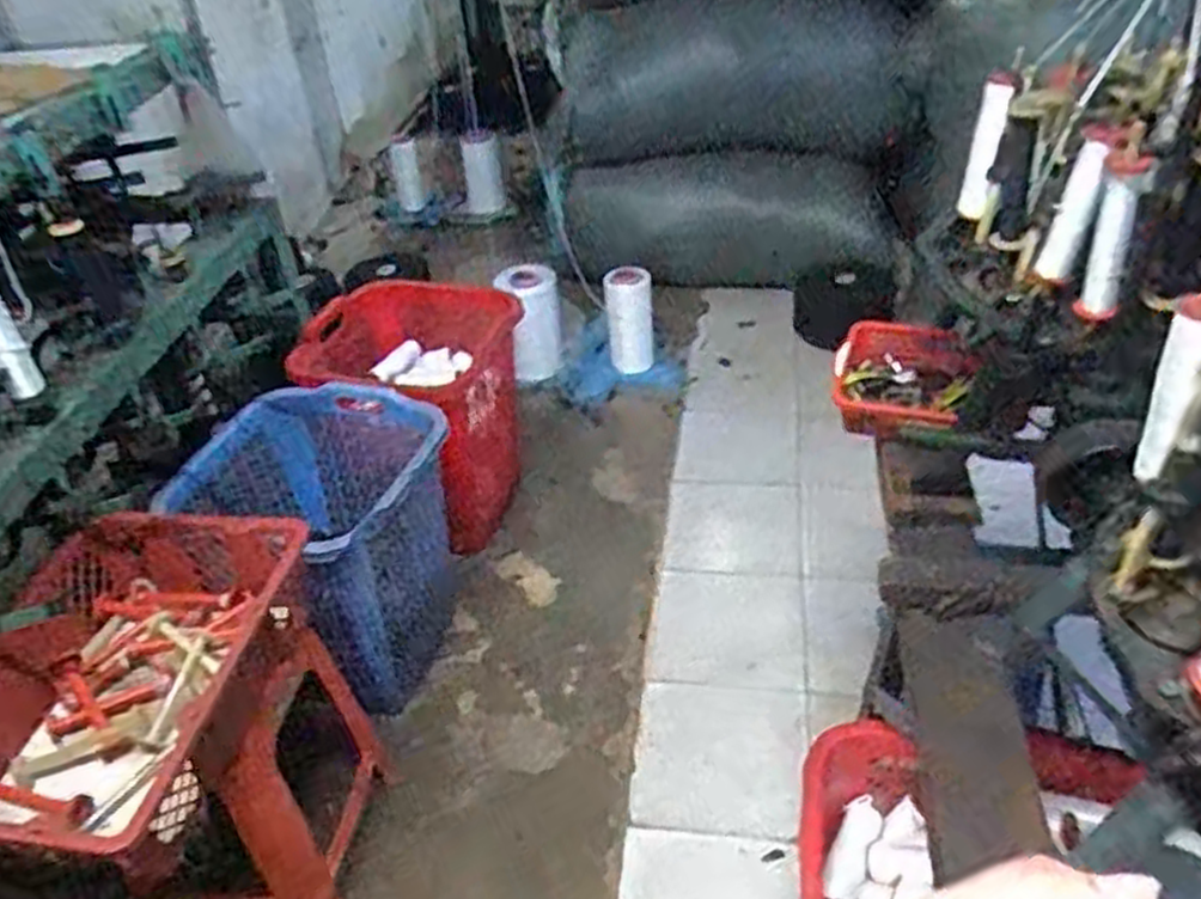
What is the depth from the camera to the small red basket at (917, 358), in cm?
117.4
